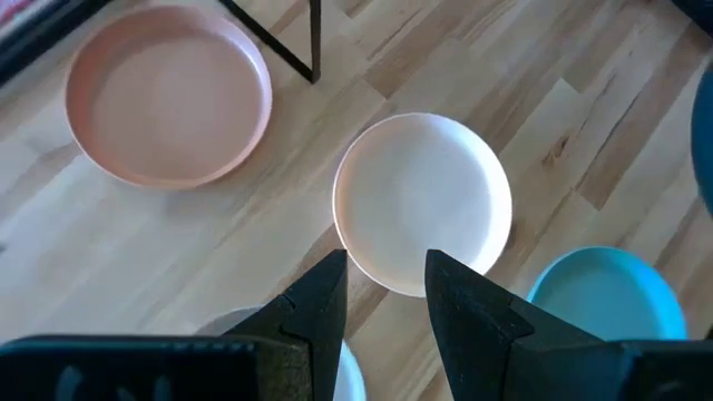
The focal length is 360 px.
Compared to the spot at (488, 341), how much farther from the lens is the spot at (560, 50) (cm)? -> Approx. 37.3 cm
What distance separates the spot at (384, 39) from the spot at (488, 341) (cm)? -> Approx. 39.9 cm
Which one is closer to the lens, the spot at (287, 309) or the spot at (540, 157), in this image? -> The spot at (287, 309)
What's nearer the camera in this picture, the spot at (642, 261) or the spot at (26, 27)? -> The spot at (26, 27)
